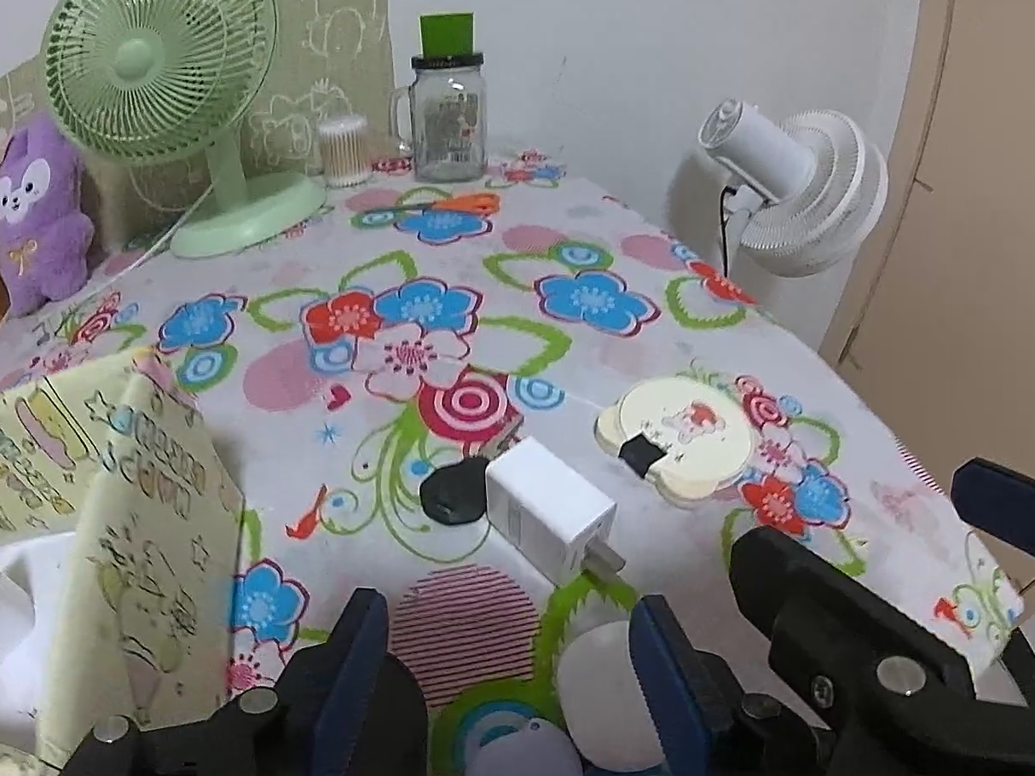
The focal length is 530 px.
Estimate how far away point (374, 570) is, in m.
0.212
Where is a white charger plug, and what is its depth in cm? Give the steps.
Pixel: (557, 521)
Endpoints: (496, 457), (613, 572)
Size in the image = √((613 - 496)² + (572 - 457)²) = 164 px
Actual size ≈ 6.2 cm
Depth = focal length × actual size / size in the image = 530 × 6.2 / 164 = 20.0 cm
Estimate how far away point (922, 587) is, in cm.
19.5
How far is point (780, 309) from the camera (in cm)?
109.2
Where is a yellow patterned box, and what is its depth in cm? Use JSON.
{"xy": [103, 451], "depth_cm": 12.5}
